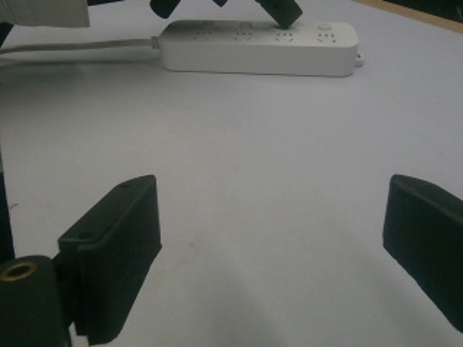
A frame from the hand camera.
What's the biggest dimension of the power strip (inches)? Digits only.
7.6

